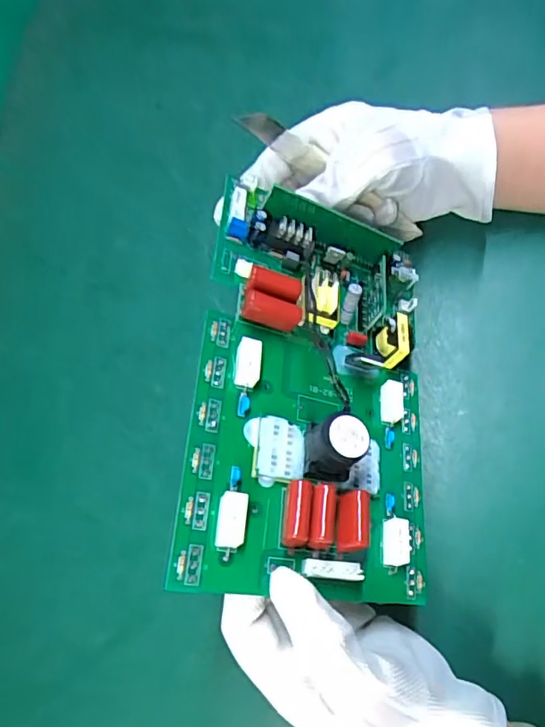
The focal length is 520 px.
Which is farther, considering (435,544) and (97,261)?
(97,261)

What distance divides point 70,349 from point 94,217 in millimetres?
104

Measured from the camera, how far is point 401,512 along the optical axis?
0.851 ft

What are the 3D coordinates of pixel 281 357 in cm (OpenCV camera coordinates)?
(1.0, 0.1, 28.4)

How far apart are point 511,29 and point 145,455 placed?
1.482ft

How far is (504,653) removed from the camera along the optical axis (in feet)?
0.890

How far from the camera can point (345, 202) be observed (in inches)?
12.56

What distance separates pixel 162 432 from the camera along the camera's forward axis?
383 mm

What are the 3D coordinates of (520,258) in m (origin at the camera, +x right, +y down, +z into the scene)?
(0.182, -0.072, 0.362)

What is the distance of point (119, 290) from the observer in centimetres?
42.9

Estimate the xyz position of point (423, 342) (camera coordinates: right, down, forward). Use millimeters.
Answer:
(110, -11, 359)

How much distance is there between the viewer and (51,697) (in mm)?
331

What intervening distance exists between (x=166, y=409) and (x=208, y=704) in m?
0.193

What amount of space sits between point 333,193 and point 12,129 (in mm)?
307

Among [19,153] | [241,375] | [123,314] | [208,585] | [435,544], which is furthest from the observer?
[19,153]

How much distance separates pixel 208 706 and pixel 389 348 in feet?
0.795

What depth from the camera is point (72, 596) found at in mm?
355

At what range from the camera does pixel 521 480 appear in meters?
0.309

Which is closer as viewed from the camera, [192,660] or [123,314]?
[192,660]

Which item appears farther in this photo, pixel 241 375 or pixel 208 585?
pixel 241 375

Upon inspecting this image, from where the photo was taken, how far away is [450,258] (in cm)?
37.2

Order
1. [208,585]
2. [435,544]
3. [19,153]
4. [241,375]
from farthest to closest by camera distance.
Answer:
[19,153], [435,544], [241,375], [208,585]

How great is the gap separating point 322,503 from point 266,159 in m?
0.209
